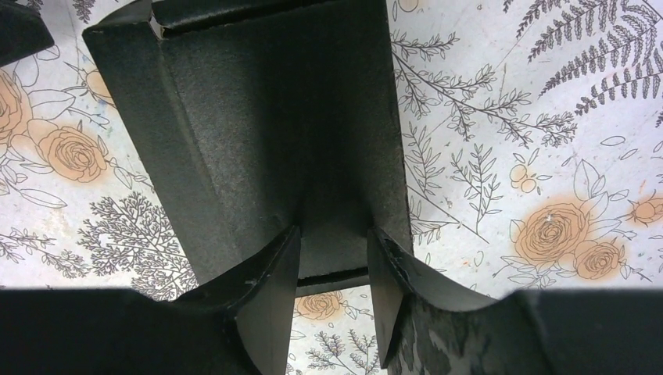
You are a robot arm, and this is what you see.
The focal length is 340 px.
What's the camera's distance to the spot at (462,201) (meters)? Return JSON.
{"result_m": 0.180}

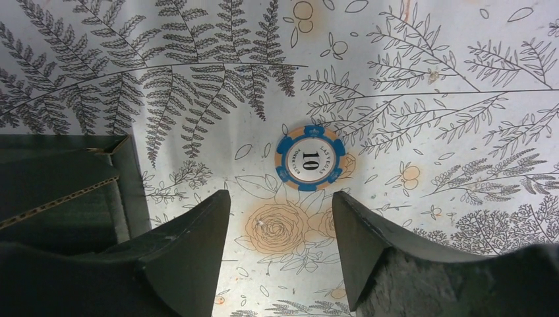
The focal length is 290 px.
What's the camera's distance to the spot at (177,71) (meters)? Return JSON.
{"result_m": 0.137}

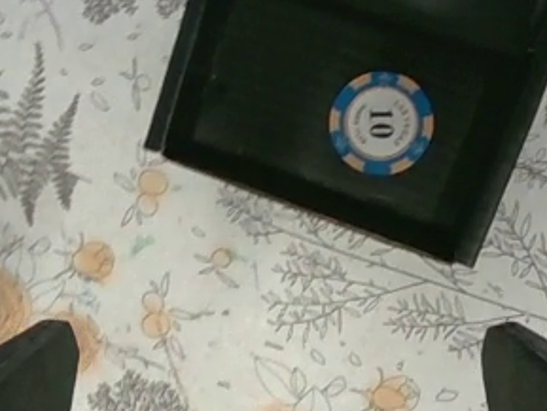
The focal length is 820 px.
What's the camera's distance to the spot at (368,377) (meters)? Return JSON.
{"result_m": 0.335}

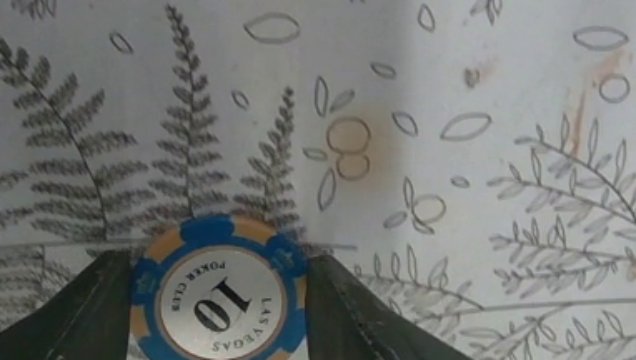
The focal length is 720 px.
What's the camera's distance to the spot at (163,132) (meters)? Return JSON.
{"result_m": 0.142}

